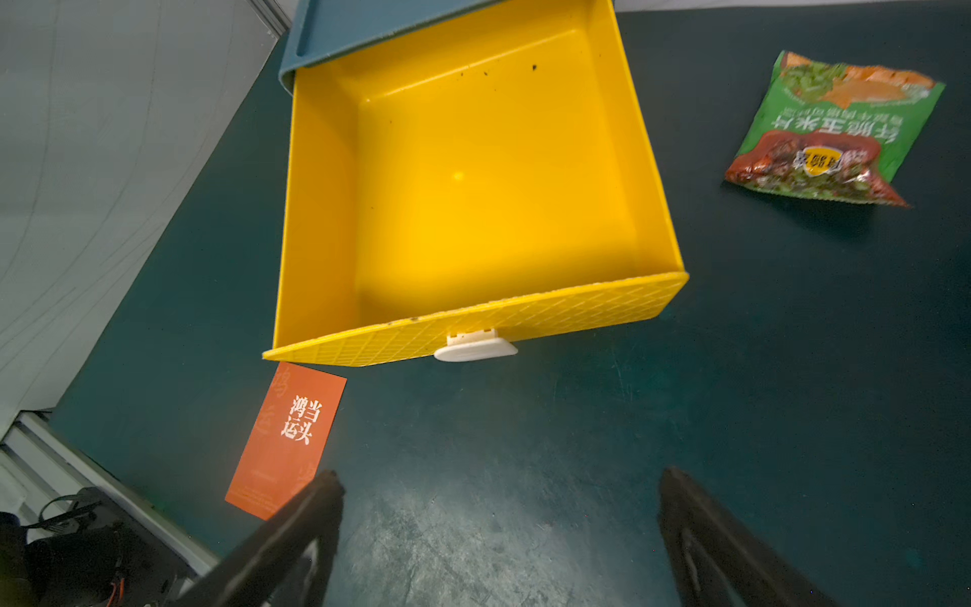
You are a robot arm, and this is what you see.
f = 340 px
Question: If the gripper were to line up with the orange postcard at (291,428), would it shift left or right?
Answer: That's left.

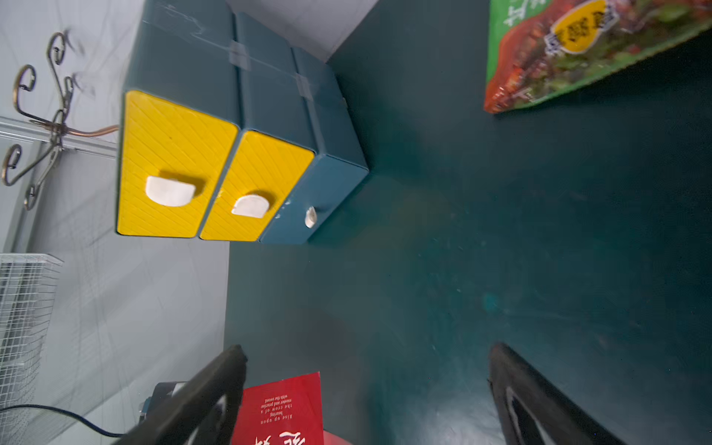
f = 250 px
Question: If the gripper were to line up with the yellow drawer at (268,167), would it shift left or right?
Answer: That's left.

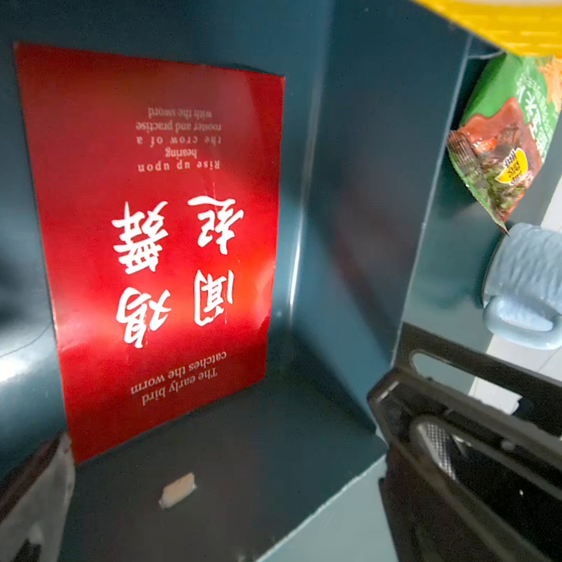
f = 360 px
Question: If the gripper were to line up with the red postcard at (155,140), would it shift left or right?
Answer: That's left.

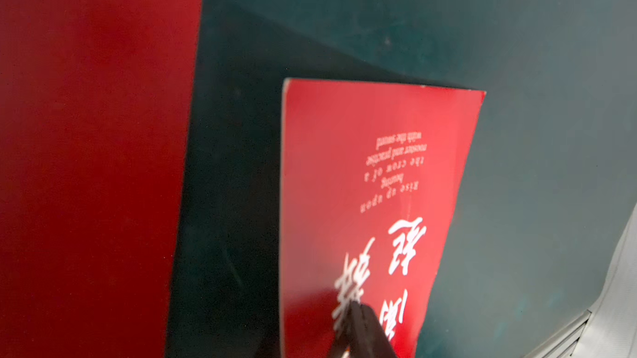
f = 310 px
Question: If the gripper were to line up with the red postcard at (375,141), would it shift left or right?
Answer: That's right.

